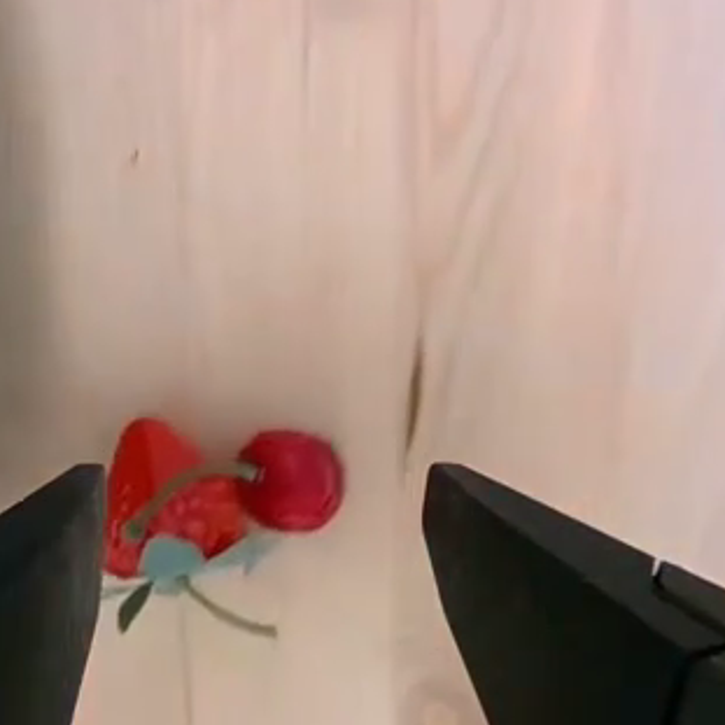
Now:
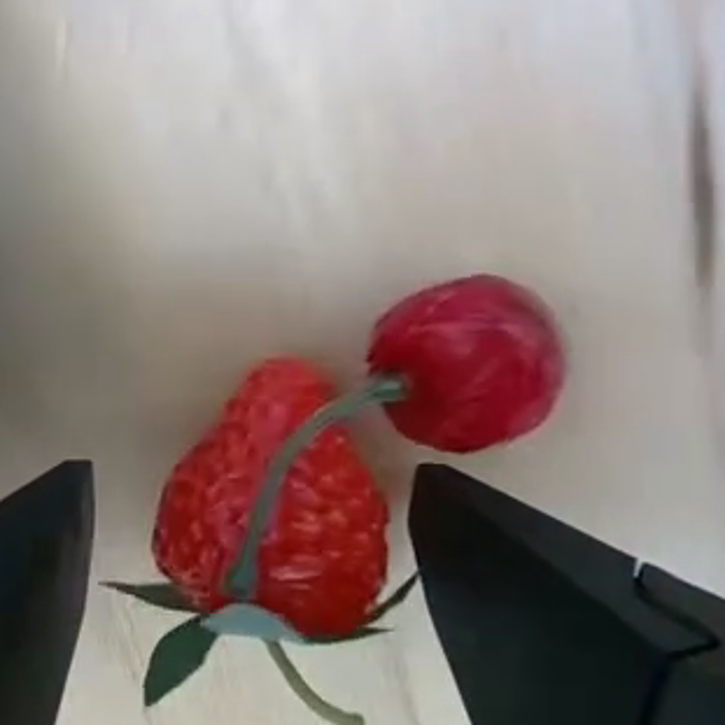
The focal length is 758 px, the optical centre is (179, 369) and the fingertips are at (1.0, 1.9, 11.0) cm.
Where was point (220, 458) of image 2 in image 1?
[130, 469]
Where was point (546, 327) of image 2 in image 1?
[336, 467]
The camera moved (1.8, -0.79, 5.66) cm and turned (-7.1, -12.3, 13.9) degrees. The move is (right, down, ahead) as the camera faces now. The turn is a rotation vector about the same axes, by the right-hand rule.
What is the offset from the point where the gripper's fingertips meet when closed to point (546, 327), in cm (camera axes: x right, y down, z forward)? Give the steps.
Match in image 1: (336, 467)
Lens distortion: too large to triangulate
Depth by eye ≈ 9.2 cm
Right of the camera = (x - centre x) · depth / focal length = (546 - 179) · 9.2 / 758 = 4.5 cm
Down from the camera = (y - centre y) · depth / focal length = (327 - 369) · 9.2 / 758 = -0.5 cm
From the fingertips = (right, down, depth) - fingertips = (4.5, -0.5, 9.2) - (1.0, 1.9, 11.0) = (3.5, -2.4, -1.8) cm
Between the fingers? no
